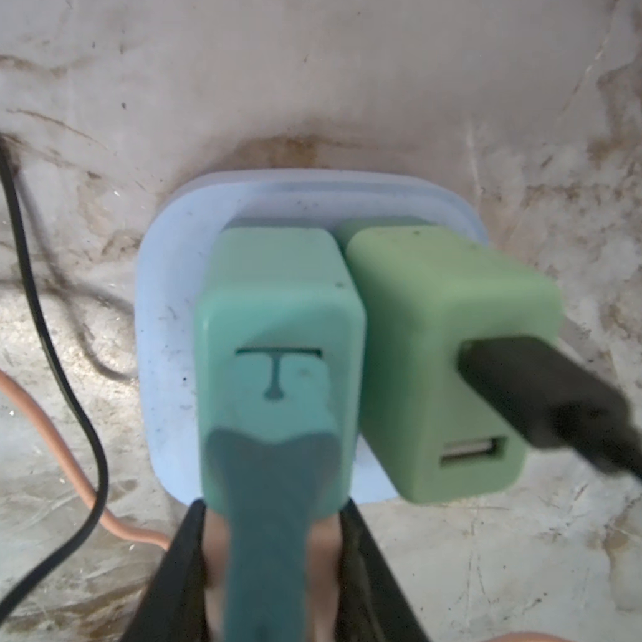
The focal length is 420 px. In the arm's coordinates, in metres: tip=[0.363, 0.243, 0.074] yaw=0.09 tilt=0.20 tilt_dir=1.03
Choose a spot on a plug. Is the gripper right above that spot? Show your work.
Plug: at (446, 293)
Where the gripper would land: (257, 381)
Offset right in the picture ~ 0.023 m
Offset up in the picture ~ 0.056 m
Picture right, in the arm's axes = (cos(yaw), sin(yaw)) = (cos(0.09), sin(0.09)) = (0.996, 0.090)
Picture up, in the arm's axes = (-sin(yaw), cos(yaw)) = (-0.090, 0.996)
Move = offset right * picture right + offset up * picture up = 0.023 * (0.996, 0.090) + 0.056 * (-0.090, 0.996) = (0.018, 0.058) m
Goal = tip + move = (0.363, 0.243) + (0.018, 0.058) = (0.381, 0.301) m
Length of the move = sqrt(0.018**2 + 0.058**2) = 0.061 m
Lined up (within 0.02 m)? 0.061 >= 0.02, so no
